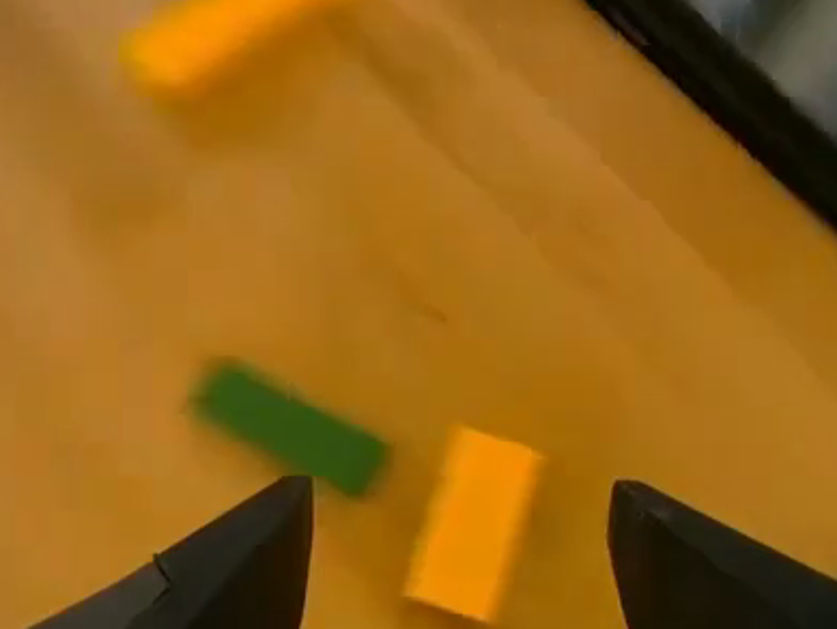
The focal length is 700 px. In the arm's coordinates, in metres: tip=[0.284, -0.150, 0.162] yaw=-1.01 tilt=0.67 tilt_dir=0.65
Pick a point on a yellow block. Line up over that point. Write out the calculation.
Yellow block: at (472, 522)
Going straight down, the gripper lands at: (459, 568)
Offset right in the image ≈ 0.006 m
Offset up in the image ≈ 0.017 m
Image right, in the arm's axes = (cos(yaw), sin(yaw)) = (cos(-1.01), sin(-1.01)) = (0.532, -0.847)
Image up, in the arm's axes = (-sin(yaw), cos(yaw)) = (0.847, 0.532)
Move = offset right × image right + offset up × image up = 0.006 × (0.532, -0.847) + 0.017 × (0.847, 0.532) = (0.018, 0.004) m
New position = tip + move = (0.284, -0.150) + (0.018, 0.004) = (0.302, -0.146) m
Length of the move = √(0.018² + 0.004²) = 0.018 m
Lined up to begin with (within 0.02 m)? 0.018 < 0.02, so yes
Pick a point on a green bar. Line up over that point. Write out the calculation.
Green bar: at (287, 427)
Going straight down, the gripper lands at: (459, 568)
Offset right in the image ≈ -0.068 m
Offset up in the image ≈ 0.058 m
Image right, in the arm's axes = (cos(yaw), sin(yaw)) = (cos(-1.01), sin(-1.01)) = (0.532, -0.847)
Image up, in the arm's axes = (-sin(yaw), cos(yaw)) = (0.847, 0.532)
Move = offset right × image right + offset up × image up = -0.068 × (0.532, -0.847) + 0.058 × (0.847, 0.532) = (0.013, 0.088) m
New position = tip + move = (0.284, -0.150) + (0.013, 0.088) = (0.297, -0.062) m
Length of the move = √(0.013² + 0.088²) = 0.089 m
Lined up to begin with (within 0.02 m)? 0.089 ≥ 0.02, so no
